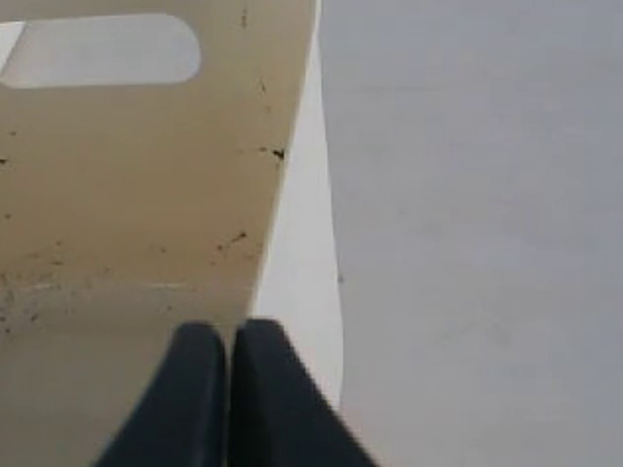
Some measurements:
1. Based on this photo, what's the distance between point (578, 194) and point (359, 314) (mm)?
105 millimeters
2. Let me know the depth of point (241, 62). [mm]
316 millimeters
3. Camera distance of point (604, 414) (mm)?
320 millimeters
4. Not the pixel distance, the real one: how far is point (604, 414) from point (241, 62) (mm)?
159 millimeters
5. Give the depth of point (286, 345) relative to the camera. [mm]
110 millimeters
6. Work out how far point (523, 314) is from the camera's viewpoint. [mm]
354 millimeters
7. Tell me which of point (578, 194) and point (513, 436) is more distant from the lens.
point (578, 194)
